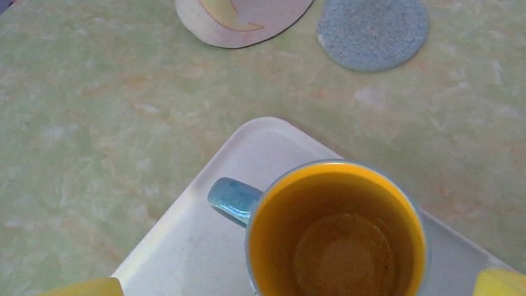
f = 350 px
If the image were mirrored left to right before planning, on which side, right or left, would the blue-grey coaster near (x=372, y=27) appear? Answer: left
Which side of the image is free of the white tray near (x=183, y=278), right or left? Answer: right
